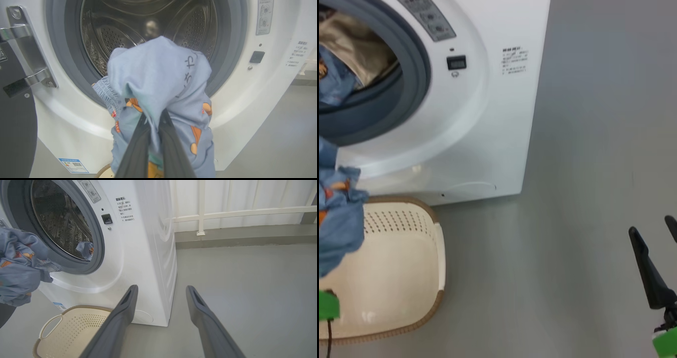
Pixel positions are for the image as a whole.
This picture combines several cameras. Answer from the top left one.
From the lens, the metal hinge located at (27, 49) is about 0.185 m away.
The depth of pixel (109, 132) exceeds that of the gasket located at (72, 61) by 0.098 m.
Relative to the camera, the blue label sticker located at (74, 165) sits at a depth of 0.378 m.
